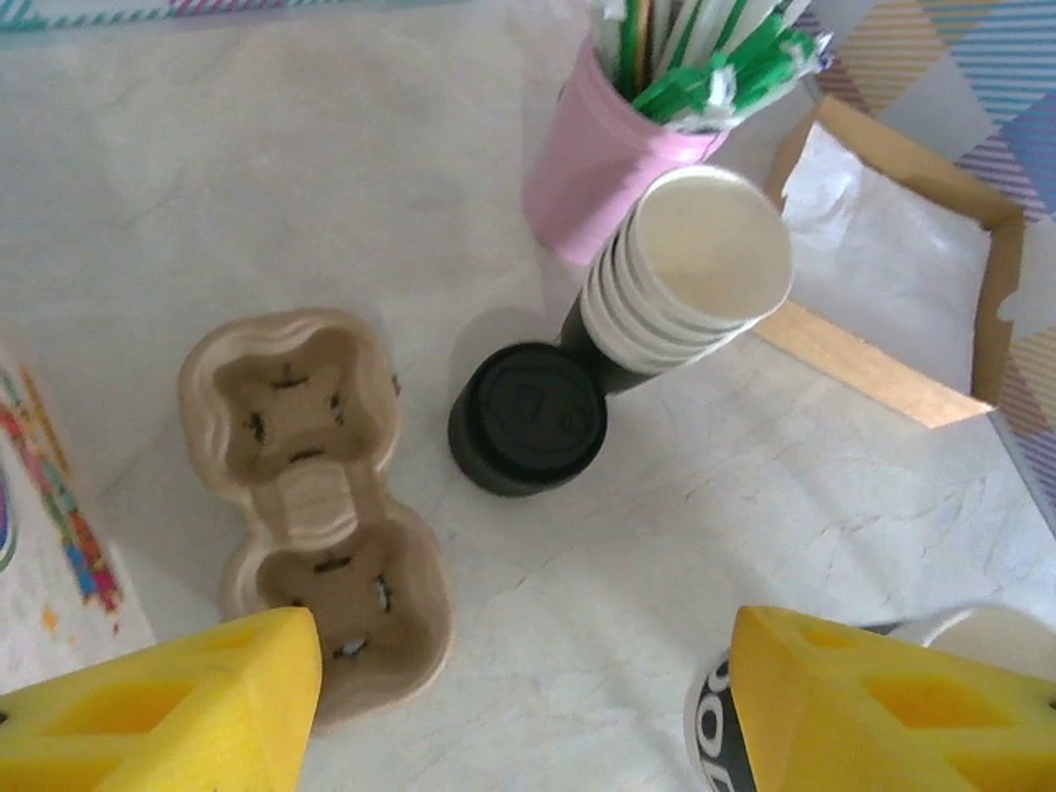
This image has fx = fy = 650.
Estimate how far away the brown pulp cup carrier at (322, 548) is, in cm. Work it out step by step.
True size ≈ 21.3 cm
Edge pixels: (264, 315), (363, 712)
Apparent size = √((363 - 264)² + (712 - 315)²) = 409 px
Distance = focal length × true size / apparent size = 650 × 21.3 / 409 = 33.9 cm
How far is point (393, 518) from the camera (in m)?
0.344
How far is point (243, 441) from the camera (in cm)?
35.7
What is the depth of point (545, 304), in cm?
49.0
